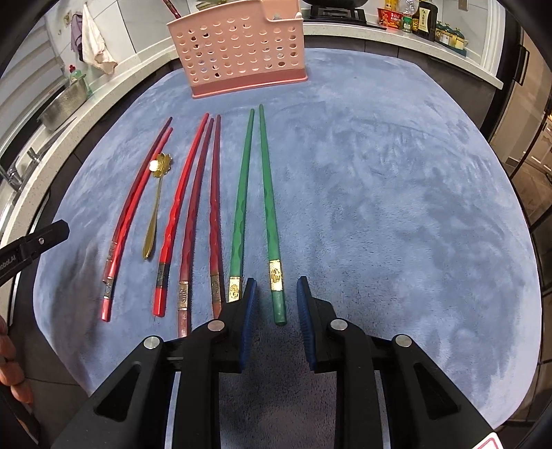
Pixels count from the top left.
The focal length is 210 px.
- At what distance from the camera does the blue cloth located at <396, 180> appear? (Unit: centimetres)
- 15.6 cm
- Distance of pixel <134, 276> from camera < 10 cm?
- No
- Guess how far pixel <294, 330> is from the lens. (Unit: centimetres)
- 11.5 cm
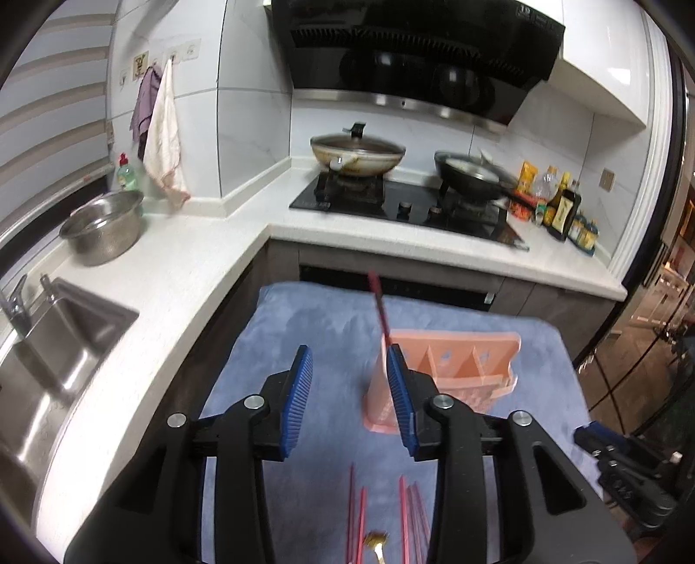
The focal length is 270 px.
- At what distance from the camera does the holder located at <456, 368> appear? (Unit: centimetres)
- 32.7 cm
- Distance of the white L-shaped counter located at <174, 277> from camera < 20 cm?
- No
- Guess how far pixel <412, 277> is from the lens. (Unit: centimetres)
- 71.4 cm
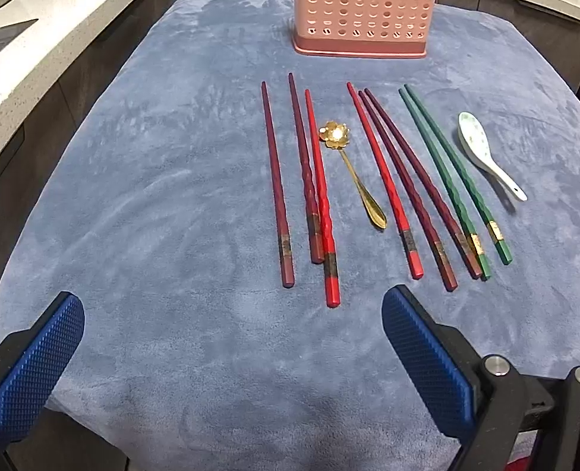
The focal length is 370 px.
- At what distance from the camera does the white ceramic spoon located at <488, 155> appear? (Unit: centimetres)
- 31.9 cm
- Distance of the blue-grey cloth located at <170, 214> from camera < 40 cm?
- Yes
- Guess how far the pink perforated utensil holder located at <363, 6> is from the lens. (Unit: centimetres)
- 36.8 cm
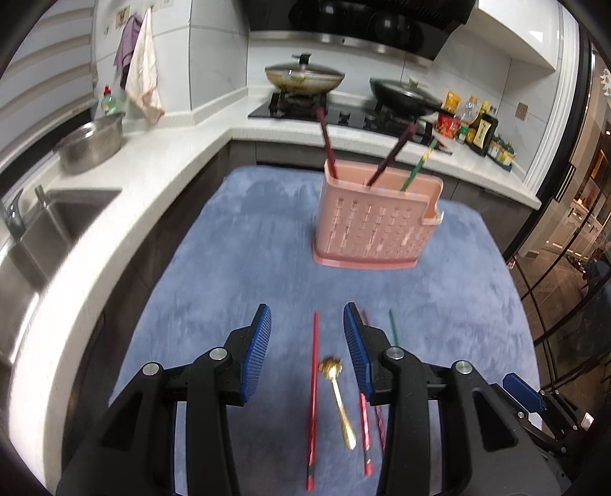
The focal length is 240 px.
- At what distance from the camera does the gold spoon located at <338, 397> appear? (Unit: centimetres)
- 23.4 cm
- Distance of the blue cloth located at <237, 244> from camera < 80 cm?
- Yes
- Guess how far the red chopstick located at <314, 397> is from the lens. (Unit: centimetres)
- 23.1 cm
